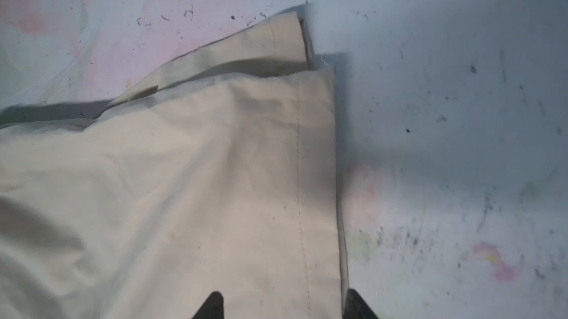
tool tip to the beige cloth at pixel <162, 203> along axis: 83 mm
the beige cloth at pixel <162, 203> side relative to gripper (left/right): left
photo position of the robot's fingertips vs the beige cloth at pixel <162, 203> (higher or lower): lower
